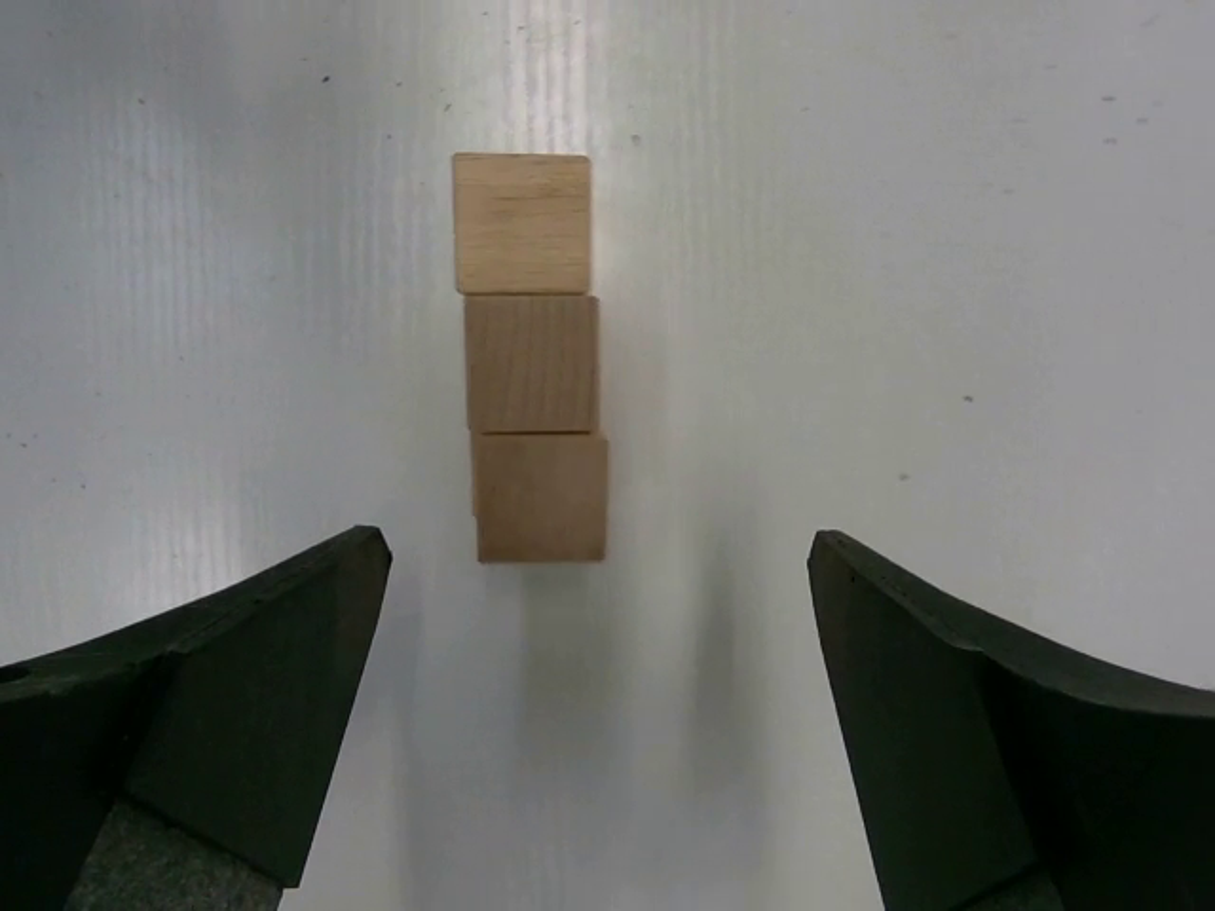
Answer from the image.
Operator: For the orange-brown block located at column 542, row 484 to reach the location of the pale beige block located at column 521, row 204, what distances along the camera's left/right, up/down and forward/back are needed? Report lengths in mm. Positive means right and up and forward. Answer in JSON.
Robot: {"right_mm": -3, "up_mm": 61, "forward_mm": -10}
Operator: Is a gripper opening of 60 mm wide enough to fit around the orange-brown block located at column 542, row 484? Answer in JSON.
Robot: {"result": true}
Operator: Quick check: is the pale beige block located at column 521, row 204 too wide for fingers that open to 18 mm? Answer in JSON.
Robot: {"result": true}
